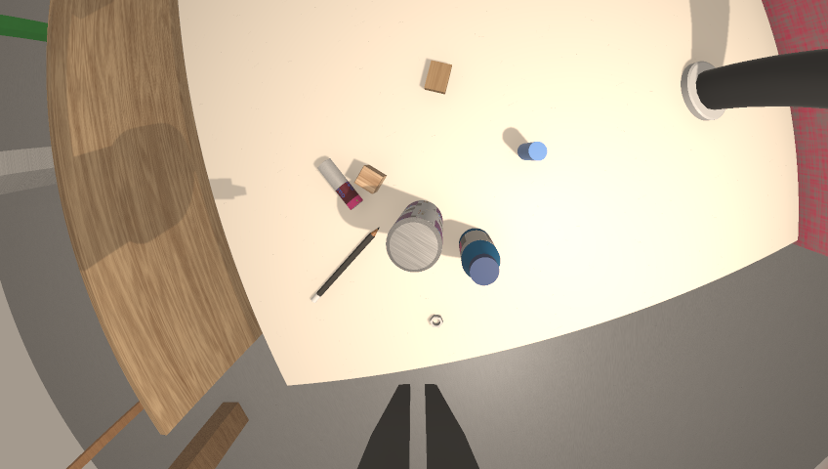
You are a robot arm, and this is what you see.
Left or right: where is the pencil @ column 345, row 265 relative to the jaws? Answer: left
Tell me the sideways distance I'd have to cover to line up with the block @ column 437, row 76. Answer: right 1.0 in
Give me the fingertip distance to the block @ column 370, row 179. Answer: 11.8 in
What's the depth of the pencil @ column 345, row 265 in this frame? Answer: 18.3 in
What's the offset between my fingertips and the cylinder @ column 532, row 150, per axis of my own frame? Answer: right 5.0 in, up 2.8 in and forward 10.1 in
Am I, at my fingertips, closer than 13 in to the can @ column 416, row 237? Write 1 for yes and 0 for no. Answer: 1
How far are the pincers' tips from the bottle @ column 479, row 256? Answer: 8.3 in
